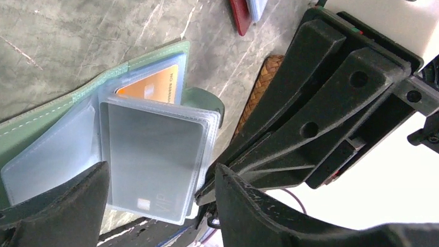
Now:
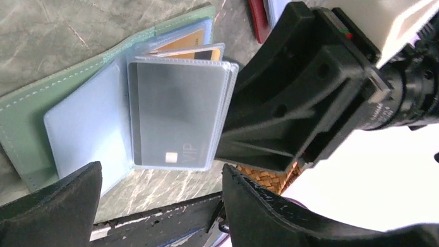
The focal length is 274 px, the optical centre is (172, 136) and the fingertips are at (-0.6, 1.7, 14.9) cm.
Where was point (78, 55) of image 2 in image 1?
[24, 75]
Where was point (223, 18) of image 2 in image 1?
[199, 12]
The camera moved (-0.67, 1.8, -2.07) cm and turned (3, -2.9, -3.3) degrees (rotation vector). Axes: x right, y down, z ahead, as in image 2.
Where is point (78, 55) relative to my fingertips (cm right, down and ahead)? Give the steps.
Same point in image 1: (24, 75)
Lens distortion: small
Without the rotation = (24, 75) rotated by (-3, 2.9, 3.3) degrees = (46, 84)
Disparity in x = 46 - 78 = -32 px
Pixels from centre = 46 - 172 = -126 px
Depth = (focal length * move right - pixels from centre * move ahead) / disparity = (274 * (-0.67) - (-126) * (-2.07)) / (-32) = (-183.58 - 260.82) / (-32) = -444.4 / (-32) = 13.9 cm
Right of the camera = (x - centre x) * depth / focal length = (78 - 172) * 13.9 / 274 = -4.8 cm
Down from the camera = (y - centre y) * depth / focal length = (55 - 136) * 13.9 / 274 = -4.1 cm
From the fingertips = (right, down, depth) - fingertips = (-4.8, -4.1, 13.9) - (-0.6, 1.7, 14.9) = (-4.2, -5.8, -1.0) cm
Between the fingers? no
